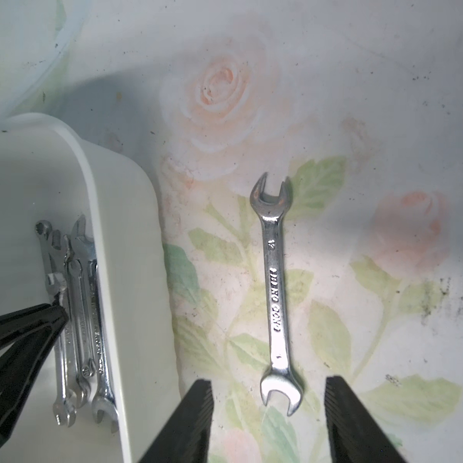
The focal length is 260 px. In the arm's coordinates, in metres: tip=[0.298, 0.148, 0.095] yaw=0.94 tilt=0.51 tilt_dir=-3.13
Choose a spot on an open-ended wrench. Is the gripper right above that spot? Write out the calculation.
Open-ended wrench: pixel (56, 248)
Spot straight below the gripper: (302, 311)
Offset right in the picture ≈ -0.226 m
Offset up in the picture ≈ 0.033 m
Picture right, in the arm's axes = (cos(yaw), sin(yaw)) = (cos(0.94), sin(0.94)) = (0.590, 0.808)
Picture up, in the arm's axes = (-sin(yaw), cos(yaw)) = (-0.808, 0.590)
Move = offset right × picture right + offset up × picture up = -0.226 × (0.590, 0.808) + 0.033 × (-0.808, 0.590) = (-0.160, -0.163) m
Goal = tip + move = (0.298, 0.148) + (-0.160, -0.163) = (0.138, -0.015) m
Distance to move = √((-0.160)² + (-0.163)²) = 0.228 m
Lined up (within 0.02 m)? 0.228 ≥ 0.02, so no
